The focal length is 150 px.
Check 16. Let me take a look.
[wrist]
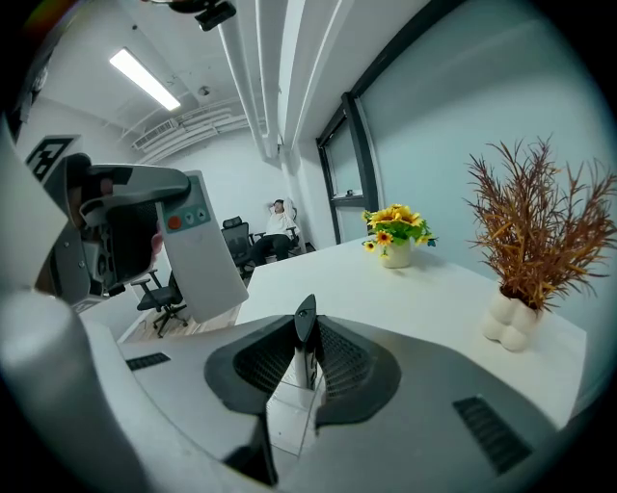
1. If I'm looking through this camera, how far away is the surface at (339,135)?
1.28 meters.
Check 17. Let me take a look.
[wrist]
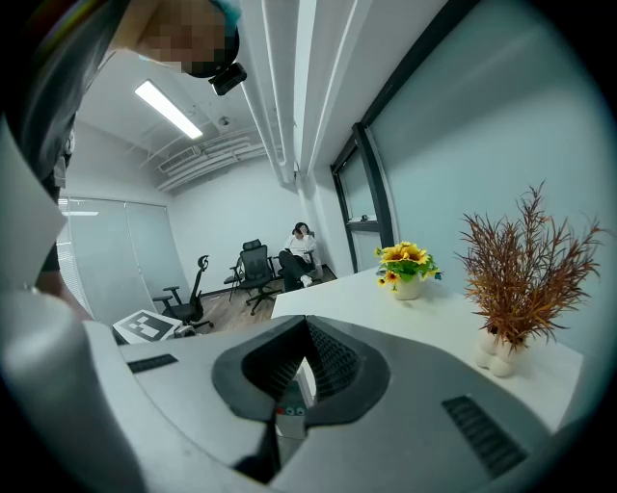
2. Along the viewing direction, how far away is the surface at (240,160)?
2.54 meters.
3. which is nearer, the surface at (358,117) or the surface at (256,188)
The surface at (358,117).
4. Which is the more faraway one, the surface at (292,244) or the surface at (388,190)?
The surface at (292,244).
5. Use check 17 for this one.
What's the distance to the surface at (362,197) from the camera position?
1.51 meters.
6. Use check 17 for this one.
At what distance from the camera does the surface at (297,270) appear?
1.92 meters.
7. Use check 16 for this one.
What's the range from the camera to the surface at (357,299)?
0.30 meters.
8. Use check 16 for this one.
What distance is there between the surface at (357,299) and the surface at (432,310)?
0.16 meters.
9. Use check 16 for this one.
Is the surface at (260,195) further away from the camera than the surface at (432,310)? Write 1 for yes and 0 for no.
1
